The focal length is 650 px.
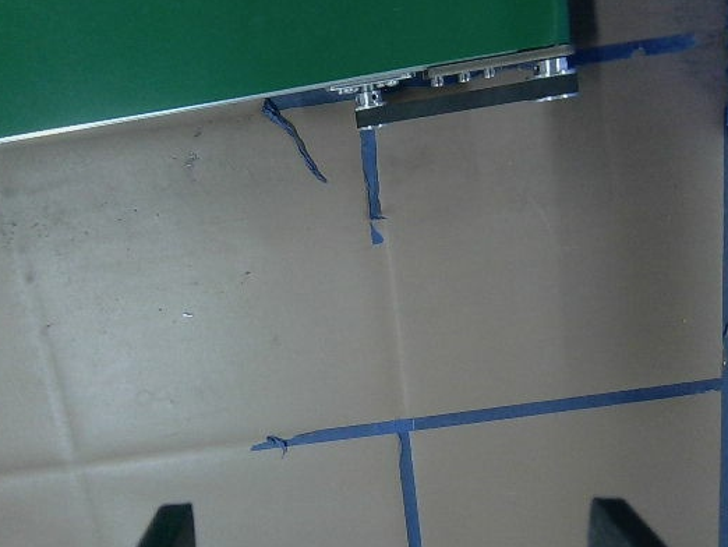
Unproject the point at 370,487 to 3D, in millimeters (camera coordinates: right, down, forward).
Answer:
(5, 163, 492)

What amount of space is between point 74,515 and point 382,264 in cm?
30.8

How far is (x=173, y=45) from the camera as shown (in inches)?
13.61

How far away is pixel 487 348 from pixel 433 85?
0.641 feet

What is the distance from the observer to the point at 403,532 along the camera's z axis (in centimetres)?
50.2

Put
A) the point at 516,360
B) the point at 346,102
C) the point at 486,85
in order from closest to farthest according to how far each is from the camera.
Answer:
the point at 486,85 → the point at 346,102 → the point at 516,360

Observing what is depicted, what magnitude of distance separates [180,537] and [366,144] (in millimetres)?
333

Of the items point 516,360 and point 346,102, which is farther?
point 516,360

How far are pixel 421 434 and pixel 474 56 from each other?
271 mm

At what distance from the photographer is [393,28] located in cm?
34.6

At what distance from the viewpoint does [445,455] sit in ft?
1.597

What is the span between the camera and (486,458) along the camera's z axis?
0.488m

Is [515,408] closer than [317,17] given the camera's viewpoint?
No

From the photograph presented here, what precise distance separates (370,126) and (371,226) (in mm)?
80

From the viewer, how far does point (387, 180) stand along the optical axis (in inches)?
17.20

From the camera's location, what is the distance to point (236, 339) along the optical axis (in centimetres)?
46.0

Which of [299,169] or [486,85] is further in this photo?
[299,169]

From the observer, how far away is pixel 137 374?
464 mm

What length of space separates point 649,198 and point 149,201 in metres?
0.337

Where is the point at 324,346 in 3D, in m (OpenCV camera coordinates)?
(-0.029, 0.053, 0.464)

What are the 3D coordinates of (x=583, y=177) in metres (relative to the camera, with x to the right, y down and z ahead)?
(0.147, -0.064, 0.441)

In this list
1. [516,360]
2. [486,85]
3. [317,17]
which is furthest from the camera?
[516,360]

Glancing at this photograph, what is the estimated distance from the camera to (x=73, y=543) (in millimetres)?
496
